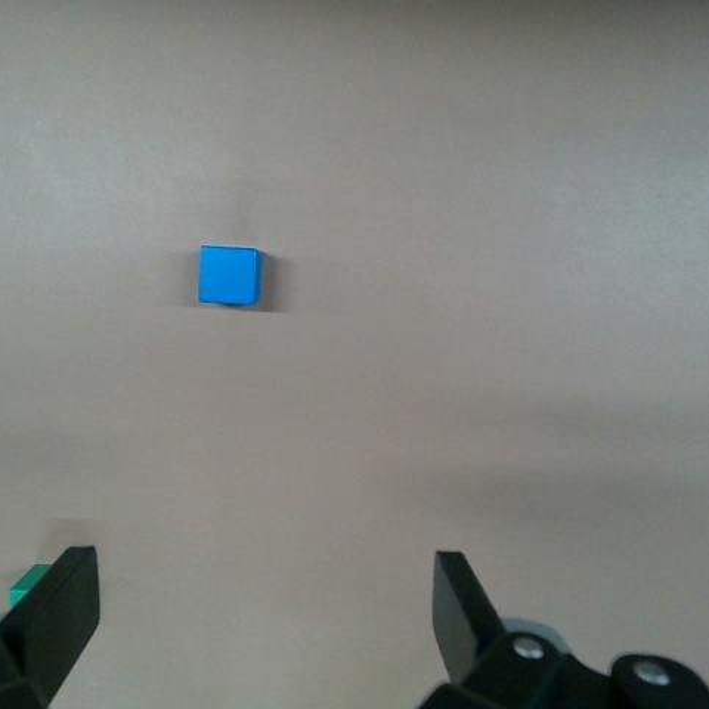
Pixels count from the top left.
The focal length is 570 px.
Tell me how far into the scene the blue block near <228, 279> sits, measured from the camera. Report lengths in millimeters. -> I'd estimate 491 millimeters.
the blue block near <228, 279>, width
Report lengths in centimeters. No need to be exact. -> roughly 5 centimeters
